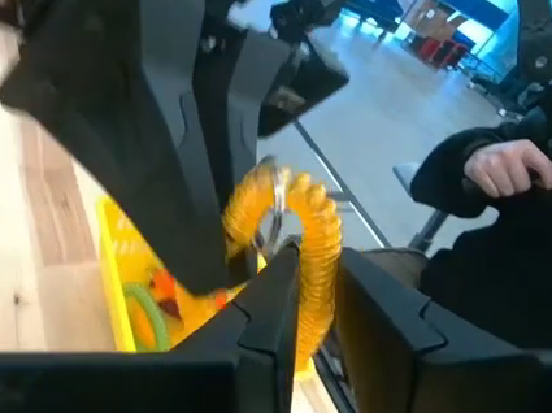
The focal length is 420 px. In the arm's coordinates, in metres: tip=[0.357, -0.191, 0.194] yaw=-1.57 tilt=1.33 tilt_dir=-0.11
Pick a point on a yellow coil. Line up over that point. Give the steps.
Yellow coil: pixel (311, 204)
Going straight down, the gripper lands at: (319, 267)
Gap right in the picture ≈ -0.011 m
Gap up in the picture ≈ 0.002 m
Picture right, in the arm's axes = (cos(yaw), sin(yaw)) = (cos(-1.57), sin(-1.57)) = (0.001, -1.000)
Picture up, in the arm's axes = (-sin(yaw), cos(yaw)) = (1.000, 0.001)
Move = gap right × picture right + gap up × picture up = -0.011 × (0.001, -1.000) + 0.002 × (1.000, 0.001) = (0.002, 0.011) m
Goal = tip + move = (0.357, -0.191) + (0.002, 0.011) = (0.359, -0.180) m
Length of the move = √(0.002² + 0.011²) = 0.011 m
Lined up already (within 0.02 m)? 0.011 < 0.02, so yes
